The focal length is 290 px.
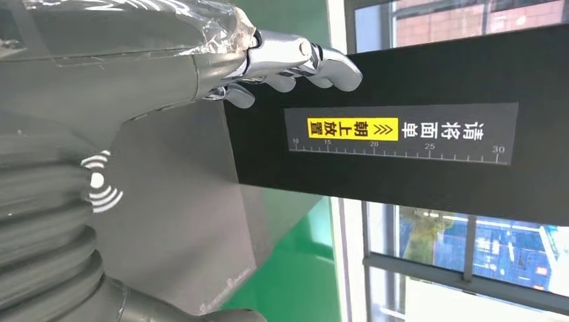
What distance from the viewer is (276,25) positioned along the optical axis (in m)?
0.45
